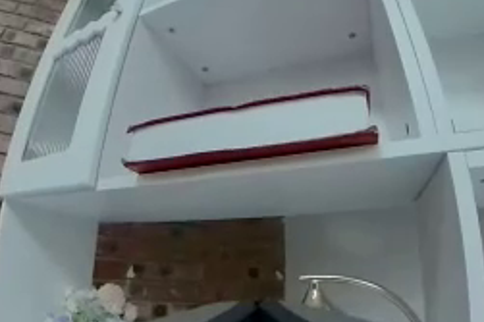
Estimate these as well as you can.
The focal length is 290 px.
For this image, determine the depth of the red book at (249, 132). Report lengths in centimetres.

Around 27.7 cm.

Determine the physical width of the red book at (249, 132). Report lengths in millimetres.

It measures about 56 mm.

